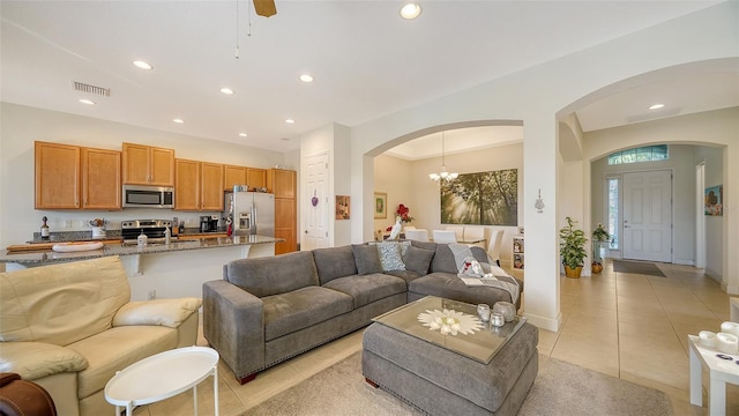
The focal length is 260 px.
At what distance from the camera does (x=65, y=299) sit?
1.79 metres

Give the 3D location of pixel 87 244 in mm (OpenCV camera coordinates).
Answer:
(-2979, 384, 2771)

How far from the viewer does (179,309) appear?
199 cm

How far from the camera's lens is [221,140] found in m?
5.95

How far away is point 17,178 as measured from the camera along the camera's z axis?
3.88m

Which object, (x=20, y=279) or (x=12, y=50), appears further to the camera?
(x=12, y=50)

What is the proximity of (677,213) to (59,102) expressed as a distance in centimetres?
1227

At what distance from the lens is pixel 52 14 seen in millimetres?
2123

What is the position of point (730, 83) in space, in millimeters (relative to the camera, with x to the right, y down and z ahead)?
(4550, -1565, 3312)

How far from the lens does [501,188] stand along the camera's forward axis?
6492 millimetres

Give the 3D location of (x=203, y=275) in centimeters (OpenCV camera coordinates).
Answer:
(-209, 85, 332)

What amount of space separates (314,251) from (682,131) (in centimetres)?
628

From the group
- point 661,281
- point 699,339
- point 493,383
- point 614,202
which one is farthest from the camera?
point 614,202

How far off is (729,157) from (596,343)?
424cm

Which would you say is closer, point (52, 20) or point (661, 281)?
point (52, 20)

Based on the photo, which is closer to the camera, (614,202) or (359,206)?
(359,206)

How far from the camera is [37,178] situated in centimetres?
385

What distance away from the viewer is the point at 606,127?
16.1 ft

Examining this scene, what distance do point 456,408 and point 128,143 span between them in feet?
20.1

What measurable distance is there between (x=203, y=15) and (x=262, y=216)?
4.07 meters

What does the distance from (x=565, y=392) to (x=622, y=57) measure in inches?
117

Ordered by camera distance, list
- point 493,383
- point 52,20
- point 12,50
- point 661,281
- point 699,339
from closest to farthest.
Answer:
point 493,383, point 699,339, point 52,20, point 12,50, point 661,281

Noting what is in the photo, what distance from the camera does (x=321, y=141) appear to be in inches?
197
